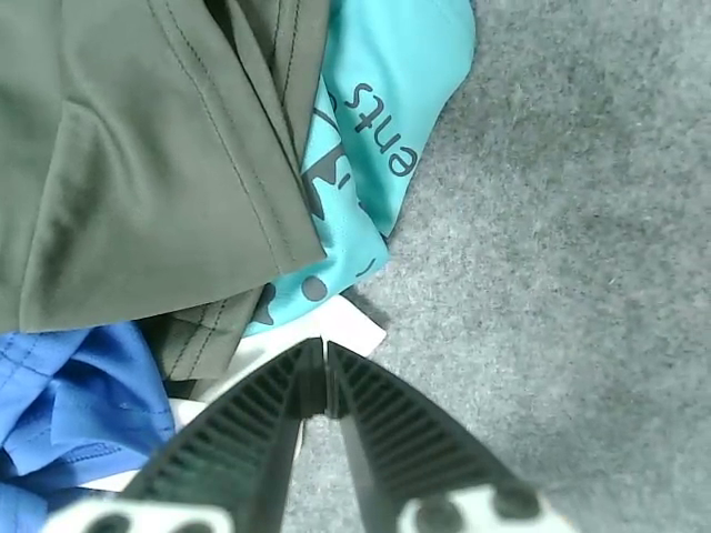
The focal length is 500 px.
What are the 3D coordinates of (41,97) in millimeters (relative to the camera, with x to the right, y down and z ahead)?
(-112, -61, 180)

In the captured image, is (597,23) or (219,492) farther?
(597,23)

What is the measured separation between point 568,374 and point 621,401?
0.099 ft

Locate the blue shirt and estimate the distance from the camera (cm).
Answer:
[67, 400], 16.8 cm

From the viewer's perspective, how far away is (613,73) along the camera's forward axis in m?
0.214

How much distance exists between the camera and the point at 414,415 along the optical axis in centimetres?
10.0

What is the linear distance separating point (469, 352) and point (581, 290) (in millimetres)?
59

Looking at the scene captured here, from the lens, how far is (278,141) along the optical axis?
0.595ft

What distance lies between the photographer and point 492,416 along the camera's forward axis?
0.818 ft

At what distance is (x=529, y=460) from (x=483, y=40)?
0.200m

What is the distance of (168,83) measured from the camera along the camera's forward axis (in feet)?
0.568

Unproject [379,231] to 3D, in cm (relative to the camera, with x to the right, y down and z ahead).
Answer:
(1.1, -1.6, 22.1)

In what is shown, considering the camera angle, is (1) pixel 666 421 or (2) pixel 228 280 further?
(1) pixel 666 421

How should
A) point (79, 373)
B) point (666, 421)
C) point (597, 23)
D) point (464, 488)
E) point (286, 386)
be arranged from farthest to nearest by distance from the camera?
point (666, 421), point (597, 23), point (79, 373), point (286, 386), point (464, 488)

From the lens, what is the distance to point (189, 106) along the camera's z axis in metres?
0.176

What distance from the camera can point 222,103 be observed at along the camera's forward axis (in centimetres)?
17.6

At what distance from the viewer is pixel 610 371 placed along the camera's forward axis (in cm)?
24.3

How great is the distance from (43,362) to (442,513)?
0.147m
